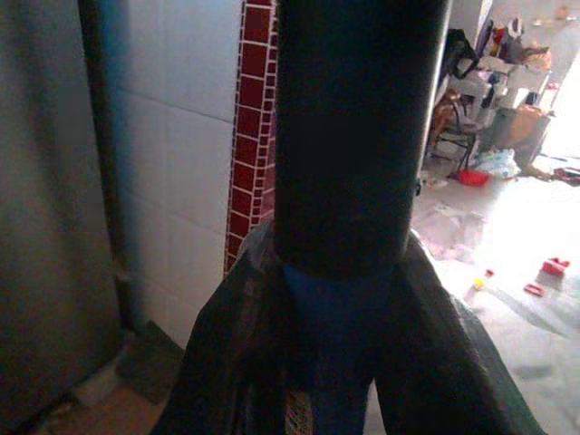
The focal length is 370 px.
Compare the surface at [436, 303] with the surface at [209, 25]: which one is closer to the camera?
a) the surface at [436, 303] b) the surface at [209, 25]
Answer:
a
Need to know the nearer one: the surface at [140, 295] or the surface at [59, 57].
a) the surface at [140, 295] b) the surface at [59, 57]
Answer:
b
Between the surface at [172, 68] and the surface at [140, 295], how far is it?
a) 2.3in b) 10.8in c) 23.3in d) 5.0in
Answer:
c
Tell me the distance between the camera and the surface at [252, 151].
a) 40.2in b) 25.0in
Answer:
b
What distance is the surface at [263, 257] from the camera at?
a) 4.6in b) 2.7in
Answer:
b
